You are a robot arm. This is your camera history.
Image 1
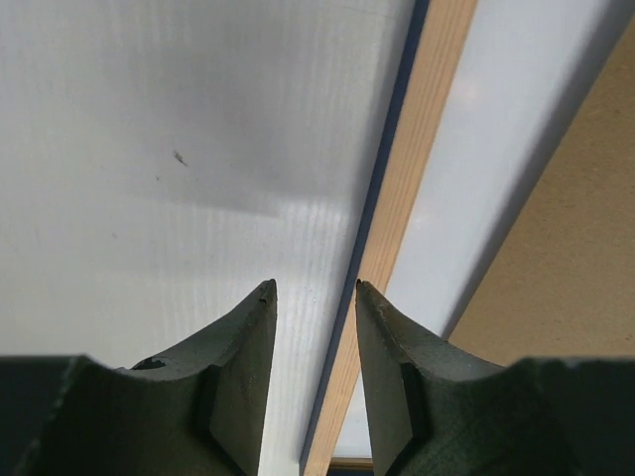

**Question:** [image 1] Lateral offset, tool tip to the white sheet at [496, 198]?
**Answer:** 3.1 inches to the right

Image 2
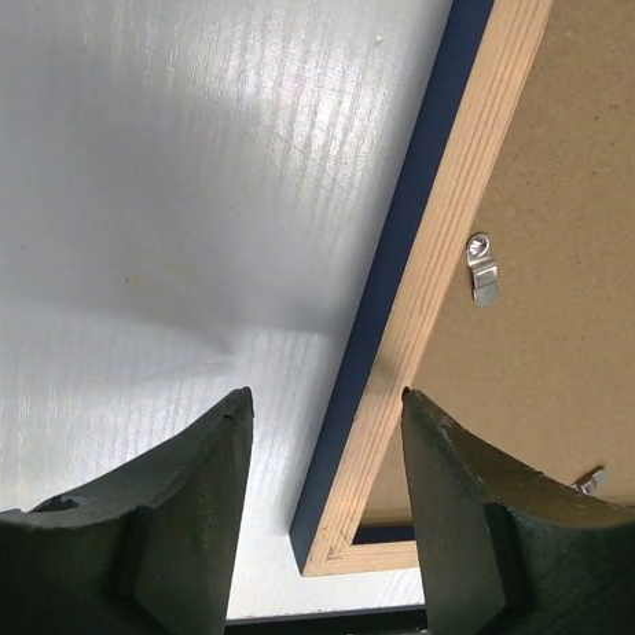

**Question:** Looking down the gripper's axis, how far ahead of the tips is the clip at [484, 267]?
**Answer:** 1.2 inches

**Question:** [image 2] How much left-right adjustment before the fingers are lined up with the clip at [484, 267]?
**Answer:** 1.7 inches to the right

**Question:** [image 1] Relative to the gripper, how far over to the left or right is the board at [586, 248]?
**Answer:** 4.9 inches to the right

